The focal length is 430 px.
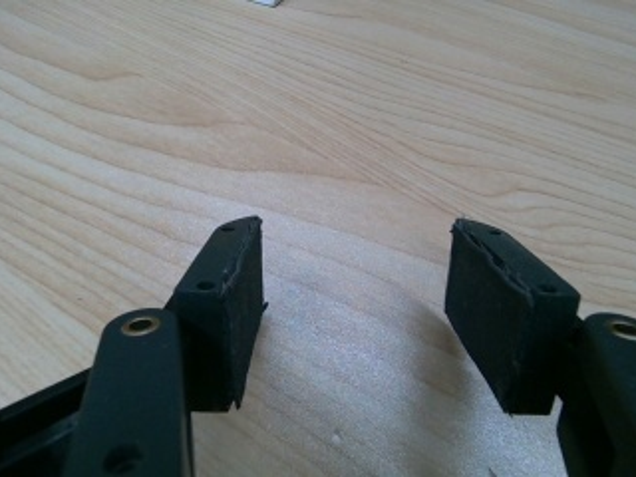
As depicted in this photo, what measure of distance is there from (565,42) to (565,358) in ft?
0.610

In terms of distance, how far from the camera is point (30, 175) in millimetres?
139

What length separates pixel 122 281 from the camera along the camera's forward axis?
0.381 ft

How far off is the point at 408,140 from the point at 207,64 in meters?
0.090

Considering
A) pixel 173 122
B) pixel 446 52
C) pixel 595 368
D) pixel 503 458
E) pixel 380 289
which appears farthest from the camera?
pixel 446 52

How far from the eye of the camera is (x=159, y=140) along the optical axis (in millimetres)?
150

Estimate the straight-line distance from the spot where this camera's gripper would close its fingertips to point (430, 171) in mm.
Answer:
51

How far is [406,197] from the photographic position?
0.137 meters

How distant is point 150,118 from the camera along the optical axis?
6.20 inches

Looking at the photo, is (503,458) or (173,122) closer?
(503,458)

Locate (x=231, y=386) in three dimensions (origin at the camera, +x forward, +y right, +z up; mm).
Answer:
(72, -14, -25)

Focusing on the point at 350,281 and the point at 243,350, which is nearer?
the point at 243,350

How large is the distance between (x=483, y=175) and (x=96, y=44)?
16.9cm

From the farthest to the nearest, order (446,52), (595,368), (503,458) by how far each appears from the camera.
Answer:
(446,52), (503,458), (595,368)

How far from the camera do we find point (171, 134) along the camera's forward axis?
15.2 centimetres

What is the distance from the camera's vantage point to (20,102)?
0.529 ft

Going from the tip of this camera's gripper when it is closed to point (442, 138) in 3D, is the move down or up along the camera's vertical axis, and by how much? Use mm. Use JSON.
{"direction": "up", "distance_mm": 43}

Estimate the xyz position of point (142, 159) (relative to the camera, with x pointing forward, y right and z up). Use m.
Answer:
(0.144, -0.058, 0.026)

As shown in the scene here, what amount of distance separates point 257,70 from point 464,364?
0.452 feet

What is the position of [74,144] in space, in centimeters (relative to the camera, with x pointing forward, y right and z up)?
(14.8, -8.3, 3.2)

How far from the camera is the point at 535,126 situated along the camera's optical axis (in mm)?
161

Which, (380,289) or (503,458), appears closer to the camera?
(503,458)

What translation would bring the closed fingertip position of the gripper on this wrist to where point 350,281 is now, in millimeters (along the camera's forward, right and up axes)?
(5, -1, -5)

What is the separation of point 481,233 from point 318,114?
0.300 feet

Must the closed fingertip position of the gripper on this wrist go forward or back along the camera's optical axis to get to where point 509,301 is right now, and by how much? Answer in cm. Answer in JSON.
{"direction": "back", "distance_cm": 3.9}

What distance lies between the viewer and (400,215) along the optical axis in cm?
13.2

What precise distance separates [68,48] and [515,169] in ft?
0.615
